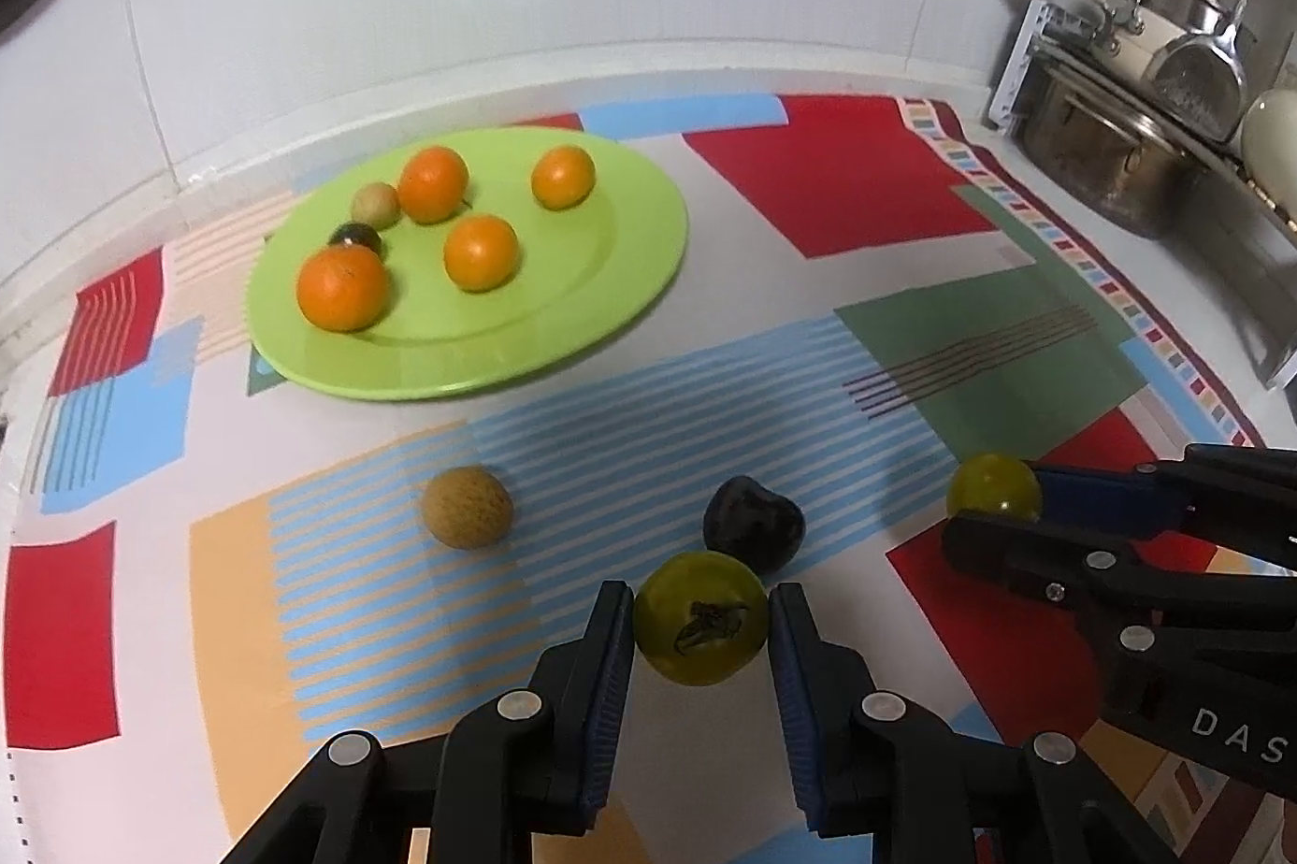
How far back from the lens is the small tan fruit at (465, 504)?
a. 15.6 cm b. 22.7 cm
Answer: a
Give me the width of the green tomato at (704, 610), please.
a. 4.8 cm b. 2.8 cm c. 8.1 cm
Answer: b
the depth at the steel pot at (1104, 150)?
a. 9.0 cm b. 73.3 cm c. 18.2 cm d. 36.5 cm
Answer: d
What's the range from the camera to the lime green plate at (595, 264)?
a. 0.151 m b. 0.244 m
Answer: b
